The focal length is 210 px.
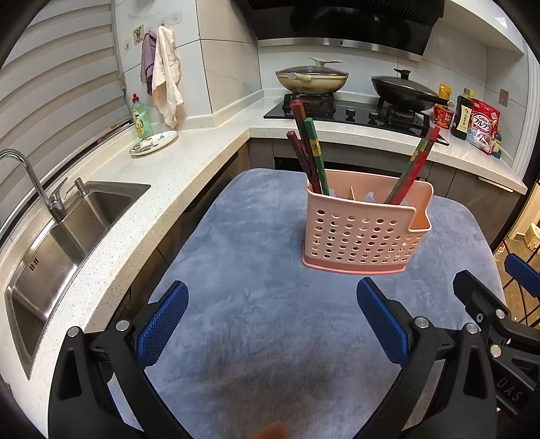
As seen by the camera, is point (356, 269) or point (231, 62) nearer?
point (356, 269)

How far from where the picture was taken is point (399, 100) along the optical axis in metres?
0.616

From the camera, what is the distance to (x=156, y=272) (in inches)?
14.51

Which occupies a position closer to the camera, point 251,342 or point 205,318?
point 251,342

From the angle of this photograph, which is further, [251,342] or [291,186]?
[291,186]

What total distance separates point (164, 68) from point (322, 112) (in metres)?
0.645

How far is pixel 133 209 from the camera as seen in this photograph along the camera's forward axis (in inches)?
14.91

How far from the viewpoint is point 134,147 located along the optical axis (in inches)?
25.69

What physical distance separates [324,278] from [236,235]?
0.584ft

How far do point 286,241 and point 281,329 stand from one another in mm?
160

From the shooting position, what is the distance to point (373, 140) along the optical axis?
57.8 centimetres

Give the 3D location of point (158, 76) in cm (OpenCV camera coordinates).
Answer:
(-40.6, -51.6, 54.0)

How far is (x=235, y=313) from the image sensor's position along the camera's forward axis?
10.80 inches

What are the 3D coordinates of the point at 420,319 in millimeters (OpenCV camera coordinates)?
(64, 43, 64)

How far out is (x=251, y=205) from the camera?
0.445 meters

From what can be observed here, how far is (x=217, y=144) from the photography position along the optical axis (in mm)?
579

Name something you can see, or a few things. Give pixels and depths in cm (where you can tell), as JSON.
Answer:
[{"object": "pink perforated utensil holder", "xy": [365, 232], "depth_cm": 24.6}, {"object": "blue-grey cloth", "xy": [256, 270], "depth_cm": 32.7}, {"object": "white counter", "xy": [162, 188], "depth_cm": 42.7}, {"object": "plate", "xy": [154, 144], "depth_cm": 66.3}, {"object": "steel sink", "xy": [64, 236]}, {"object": "green soap bottle", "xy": [141, 118], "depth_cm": 69.7}]

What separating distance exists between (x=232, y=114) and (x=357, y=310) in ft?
2.744
